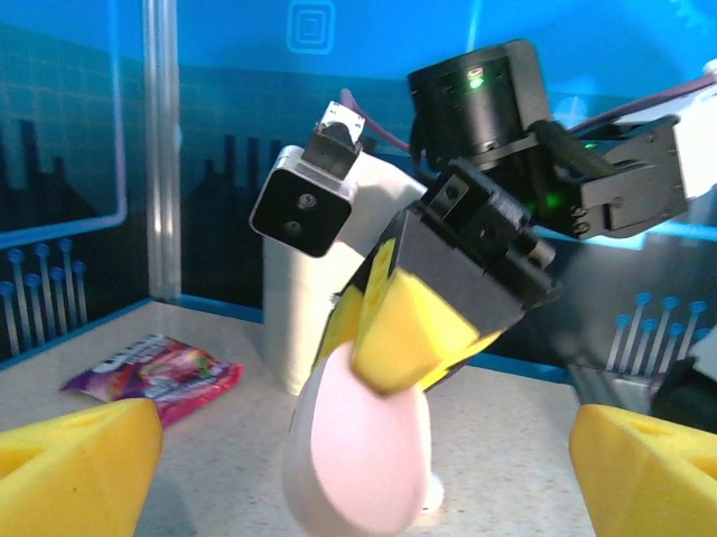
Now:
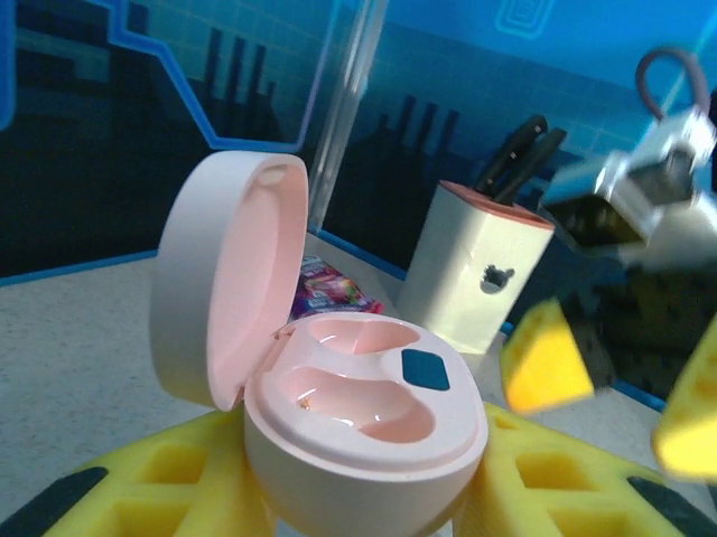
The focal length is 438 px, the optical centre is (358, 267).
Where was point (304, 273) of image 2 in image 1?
[138, 360]
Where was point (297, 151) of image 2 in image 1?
[122, 221]
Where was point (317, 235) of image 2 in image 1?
[175, 303]
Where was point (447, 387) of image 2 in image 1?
moved
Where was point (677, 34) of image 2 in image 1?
[451, 25]
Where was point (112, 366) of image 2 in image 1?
out of view
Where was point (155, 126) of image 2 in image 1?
out of view
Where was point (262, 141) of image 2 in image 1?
[69, 222]
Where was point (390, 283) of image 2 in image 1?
[258, 333]
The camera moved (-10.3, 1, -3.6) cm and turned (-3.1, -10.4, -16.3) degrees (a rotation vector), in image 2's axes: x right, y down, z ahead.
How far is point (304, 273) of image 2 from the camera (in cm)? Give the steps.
Same point in image 1: (138, 360)
Lens distortion: small
With the camera's turn undone = (138, 360) rotated by (3.1, 10.4, 16.3) degrees = (218, 281)
Disparity in x = 218 - 304 = -86 px
Pixels from centre = 218 - 358 = -140 px
Depth = (focal length * move right - pixels from centre * move ahead) / disparity = (438 * (-10.3) - (-140) * (-3.6)) / (-86) = (-4511.4 - 504) / (-86) = -5015.4 / (-86) = 58.3 cm
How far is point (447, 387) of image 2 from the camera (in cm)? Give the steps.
Same point in image 1: it moved, so can't triangulate
Depth ~ 7.5 cm
